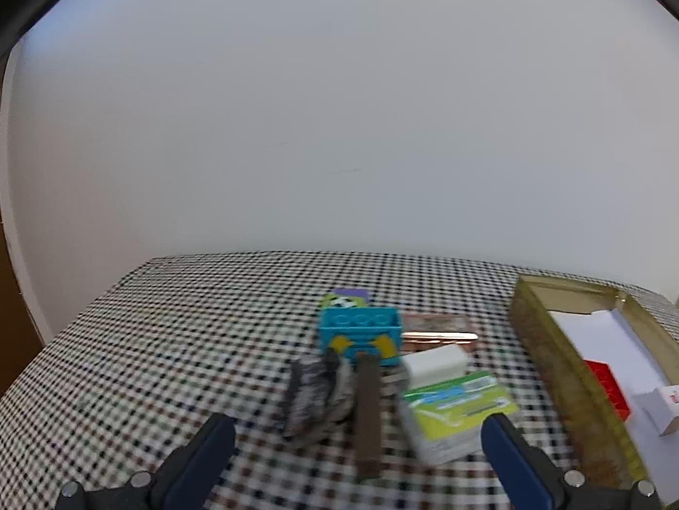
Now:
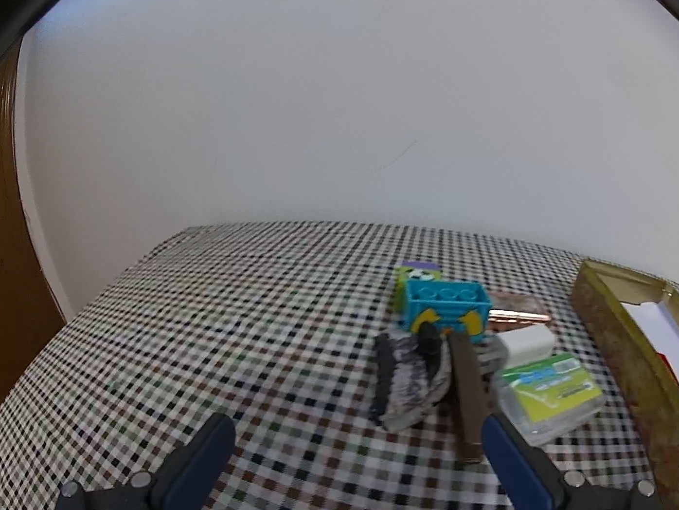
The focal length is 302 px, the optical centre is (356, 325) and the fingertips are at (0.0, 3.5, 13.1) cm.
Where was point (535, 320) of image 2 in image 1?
[460, 339]
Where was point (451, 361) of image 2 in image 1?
[354, 383]
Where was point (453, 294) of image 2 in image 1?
[366, 320]
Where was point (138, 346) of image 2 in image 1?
[102, 371]
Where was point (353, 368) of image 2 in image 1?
[274, 390]
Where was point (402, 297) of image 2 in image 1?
[321, 325]
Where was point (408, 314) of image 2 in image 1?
[322, 340]
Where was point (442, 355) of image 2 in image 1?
[339, 378]
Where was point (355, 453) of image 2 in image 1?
[266, 465]
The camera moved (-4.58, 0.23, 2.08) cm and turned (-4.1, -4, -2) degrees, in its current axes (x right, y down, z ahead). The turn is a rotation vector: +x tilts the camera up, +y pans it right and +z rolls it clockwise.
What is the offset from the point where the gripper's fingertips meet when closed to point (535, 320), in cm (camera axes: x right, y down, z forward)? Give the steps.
Same point in image 1: (460, 339)
Lens distortion: too large to triangulate
Depth ≈ 22.5 cm
Right of the camera ≈ 15.3 cm
Down from the camera ≈ -0.4 cm
Offset = (right, down, depth) − fingertips = (15.3, -0.4, 22.5) − (0.0, 3.5, 13.1) = (15.3, -3.9, 9.4) cm
Is that point where the fingertips would close? no
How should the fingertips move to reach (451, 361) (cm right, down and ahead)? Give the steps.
Same point in image 1: (354, 383)
Lens distortion: small
Corrected for the turn = (354, 383) rotated by (4.1, 4, 2) degrees = (373, 361)
Shift in x = 373 − 451 = -78 px
Pixels from centre = 373 − 356 = 17 px
Depth = (focal length × move right − pixels from centre × move ahead) ÷ shift = (302 × (-4.58) − 17 × 2.08) ÷ (-78) = (-1383.16 − 35.36) ÷ (-78) = -1418.52 ÷ (-78) = 18.2 cm
Right of the camera ≈ 6.0 cm
Down from the camera ≈ 2.2 cm
Offset = (right, down, depth) − fingertips = (6.0, 2.2, 18.2) − (0.0, 3.5, 13.1) = (6.0, -1.3, 5.1) cm
Is that point where the fingertips would close? no
